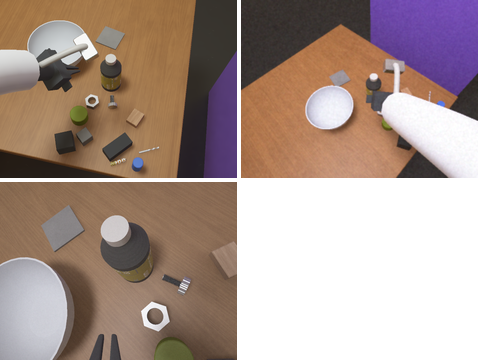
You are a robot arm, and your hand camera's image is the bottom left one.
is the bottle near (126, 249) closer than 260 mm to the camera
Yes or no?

Yes

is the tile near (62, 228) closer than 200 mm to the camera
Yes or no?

No

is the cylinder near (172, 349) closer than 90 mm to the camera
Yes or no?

No

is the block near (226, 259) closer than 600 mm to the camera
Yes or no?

Yes

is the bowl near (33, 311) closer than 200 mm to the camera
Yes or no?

No

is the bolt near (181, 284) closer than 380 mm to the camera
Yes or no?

Yes

